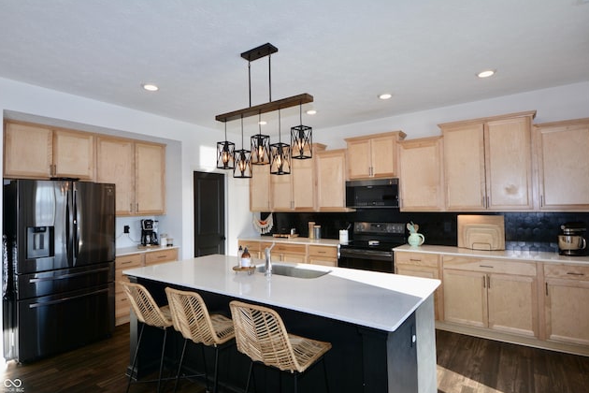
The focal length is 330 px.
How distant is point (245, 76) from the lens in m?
3.00

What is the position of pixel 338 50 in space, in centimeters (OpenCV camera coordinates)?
(35, -114, 255)

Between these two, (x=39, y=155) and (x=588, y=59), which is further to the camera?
(x=39, y=155)

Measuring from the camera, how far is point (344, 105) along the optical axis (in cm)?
396

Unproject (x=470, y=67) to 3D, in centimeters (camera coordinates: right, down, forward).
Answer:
(156, -114, 289)

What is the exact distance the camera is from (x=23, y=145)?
3327 mm

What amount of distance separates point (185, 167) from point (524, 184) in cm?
417

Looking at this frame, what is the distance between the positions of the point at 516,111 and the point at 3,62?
4970 mm

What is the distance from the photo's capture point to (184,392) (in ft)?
8.37

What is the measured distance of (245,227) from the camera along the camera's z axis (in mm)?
5730

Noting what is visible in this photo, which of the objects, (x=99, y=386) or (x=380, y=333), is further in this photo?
(x=99, y=386)

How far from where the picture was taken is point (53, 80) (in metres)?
3.06

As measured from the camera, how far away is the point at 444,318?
362 cm

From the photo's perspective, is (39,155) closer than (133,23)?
No

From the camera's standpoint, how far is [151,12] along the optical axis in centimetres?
201

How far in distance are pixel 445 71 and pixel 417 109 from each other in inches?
50.8

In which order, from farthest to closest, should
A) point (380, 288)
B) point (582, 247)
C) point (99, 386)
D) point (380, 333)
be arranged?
point (582, 247), point (99, 386), point (380, 288), point (380, 333)

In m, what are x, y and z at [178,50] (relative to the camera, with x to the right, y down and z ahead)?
(-0.89, -1.12, 2.49)

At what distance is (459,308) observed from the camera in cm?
354

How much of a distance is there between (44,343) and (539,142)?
527 centimetres

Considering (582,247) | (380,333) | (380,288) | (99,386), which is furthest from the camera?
(582,247)

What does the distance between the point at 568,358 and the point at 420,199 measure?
2.03 meters

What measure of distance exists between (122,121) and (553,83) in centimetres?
477
